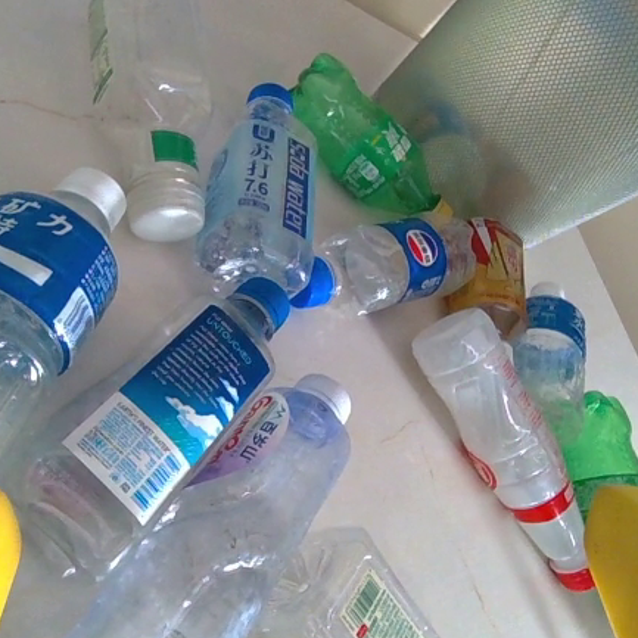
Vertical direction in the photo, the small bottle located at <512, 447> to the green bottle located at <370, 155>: up.
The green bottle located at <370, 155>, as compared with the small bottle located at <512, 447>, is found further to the left in the image.
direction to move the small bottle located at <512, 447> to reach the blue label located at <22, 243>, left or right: left
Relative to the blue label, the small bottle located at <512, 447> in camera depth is farther.
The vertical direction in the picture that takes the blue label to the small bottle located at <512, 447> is down.
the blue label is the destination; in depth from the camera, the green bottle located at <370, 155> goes closer
